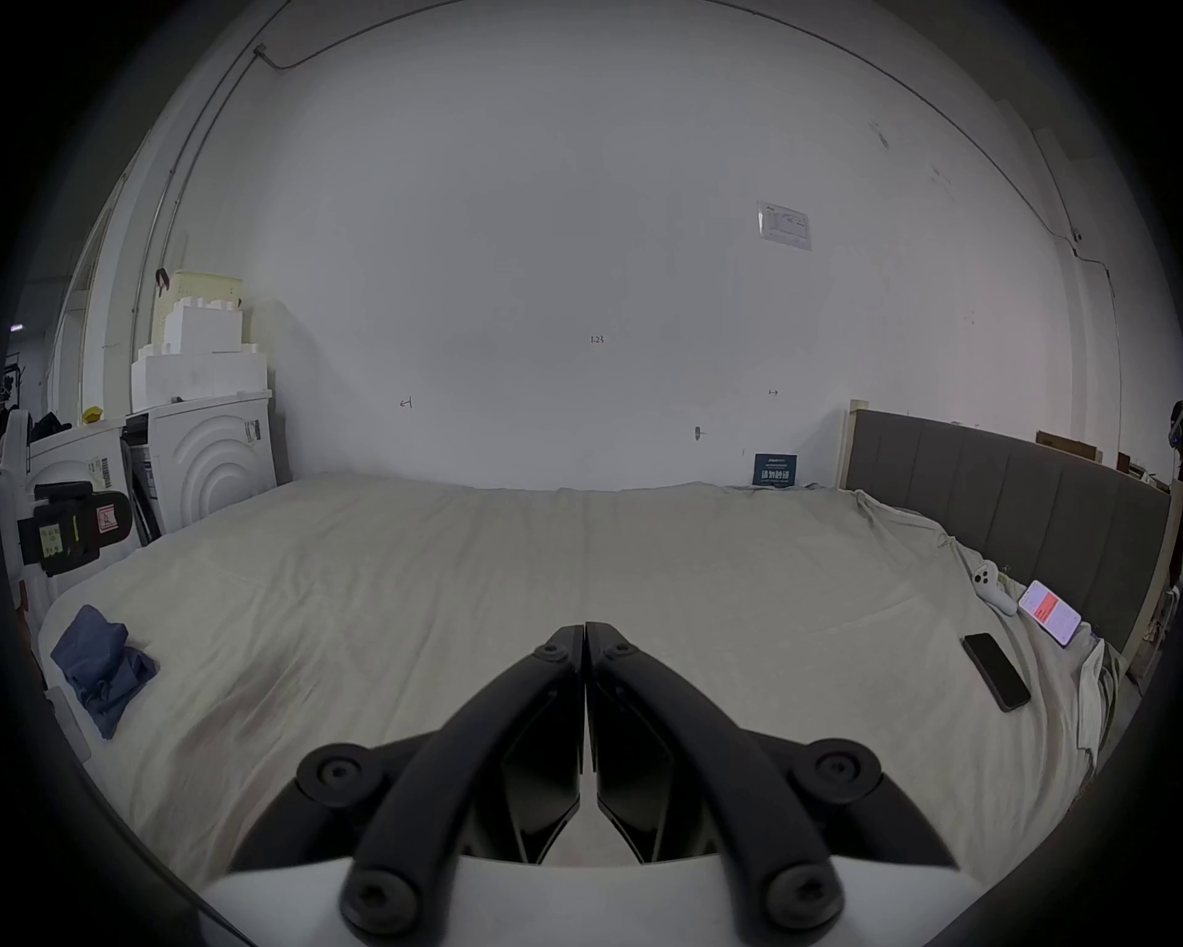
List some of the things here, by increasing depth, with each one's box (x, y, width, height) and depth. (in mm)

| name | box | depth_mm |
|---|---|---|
| white paper notice | [758, 202, 53, 48] | 932 |
| dark blue sign | [752, 454, 45, 33] | 1141 |

